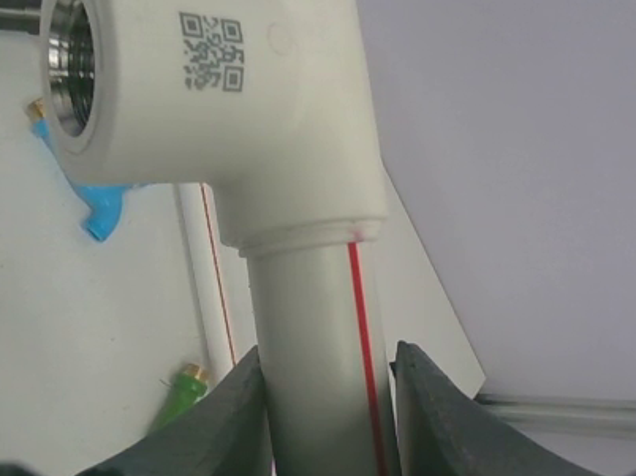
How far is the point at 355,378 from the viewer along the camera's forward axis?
114mm

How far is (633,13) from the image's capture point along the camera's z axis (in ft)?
1.595

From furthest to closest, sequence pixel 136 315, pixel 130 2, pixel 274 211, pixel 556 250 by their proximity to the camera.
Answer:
1. pixel 556 250
2. pixel 136 315
3. pixel 274 211
4. pixel 130 2

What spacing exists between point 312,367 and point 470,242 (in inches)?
24.13

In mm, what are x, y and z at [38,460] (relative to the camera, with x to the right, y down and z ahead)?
(-198, 158, 432)

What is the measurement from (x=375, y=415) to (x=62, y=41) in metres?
0.085

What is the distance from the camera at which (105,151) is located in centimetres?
9.3

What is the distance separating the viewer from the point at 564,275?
64.6 centimetres

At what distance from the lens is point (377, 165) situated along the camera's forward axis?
116 millimetres

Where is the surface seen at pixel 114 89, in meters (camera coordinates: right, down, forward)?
(-0.028, -0.021, 0.089)

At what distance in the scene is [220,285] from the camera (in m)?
0.539

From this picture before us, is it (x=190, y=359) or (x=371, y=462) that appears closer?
(x=371, y=462)

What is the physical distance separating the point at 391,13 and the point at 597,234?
0.297m

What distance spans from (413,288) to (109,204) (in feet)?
1.248

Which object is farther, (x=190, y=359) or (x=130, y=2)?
(x=190, y=359)

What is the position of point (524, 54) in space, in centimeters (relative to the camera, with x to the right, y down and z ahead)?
(18.5, -16.3, 55.6)

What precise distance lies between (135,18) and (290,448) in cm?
7.9

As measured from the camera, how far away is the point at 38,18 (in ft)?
1.456

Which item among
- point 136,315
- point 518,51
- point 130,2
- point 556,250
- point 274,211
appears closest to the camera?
point 130,2

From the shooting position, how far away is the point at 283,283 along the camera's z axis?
115mm

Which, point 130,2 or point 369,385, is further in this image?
point 369,385

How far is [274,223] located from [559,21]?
0.497 meters

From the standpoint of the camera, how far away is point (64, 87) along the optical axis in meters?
0.106
